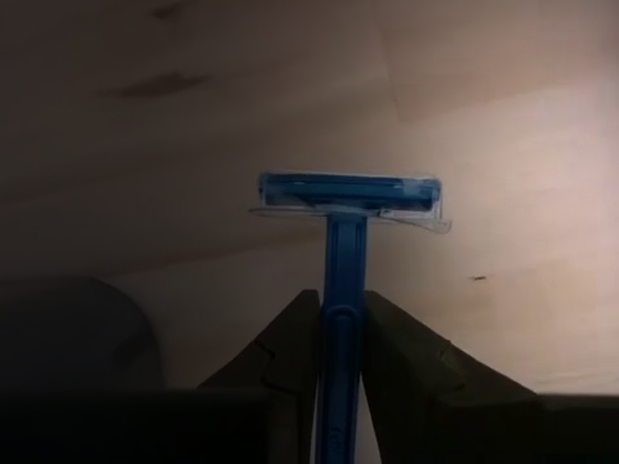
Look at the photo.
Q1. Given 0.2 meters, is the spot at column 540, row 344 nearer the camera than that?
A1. Yes

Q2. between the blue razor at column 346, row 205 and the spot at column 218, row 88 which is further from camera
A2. The spot at column 218, row 88

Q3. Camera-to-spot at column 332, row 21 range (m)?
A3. Approximately 0.112 meters

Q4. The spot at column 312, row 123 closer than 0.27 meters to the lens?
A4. Yes

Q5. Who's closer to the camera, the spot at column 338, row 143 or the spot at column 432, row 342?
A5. The spot at column 432, row 342

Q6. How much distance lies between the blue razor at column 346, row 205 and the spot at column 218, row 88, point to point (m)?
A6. Approximately 0.055 meters

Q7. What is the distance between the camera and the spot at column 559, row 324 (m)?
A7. Approximately 0.117 meters

